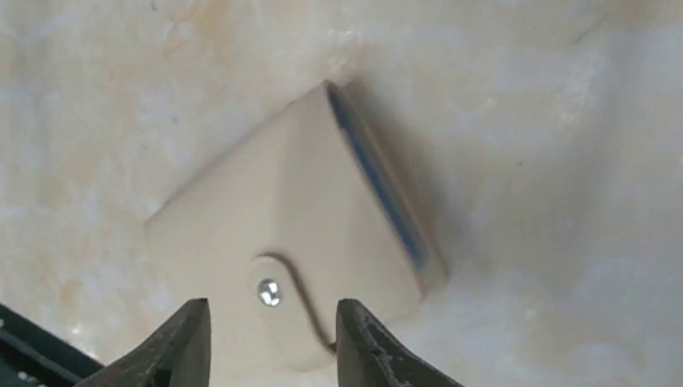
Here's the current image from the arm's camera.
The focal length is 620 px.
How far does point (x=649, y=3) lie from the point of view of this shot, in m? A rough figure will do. 0.16 m
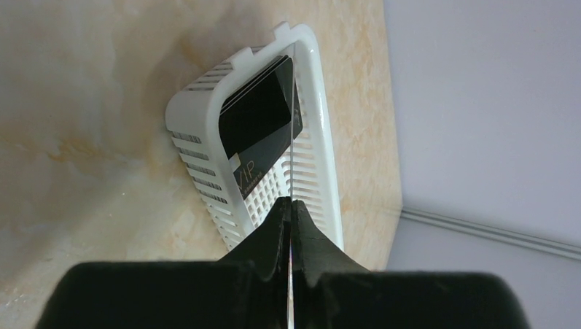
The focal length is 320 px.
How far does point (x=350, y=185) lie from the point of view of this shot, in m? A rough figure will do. 0.44 m
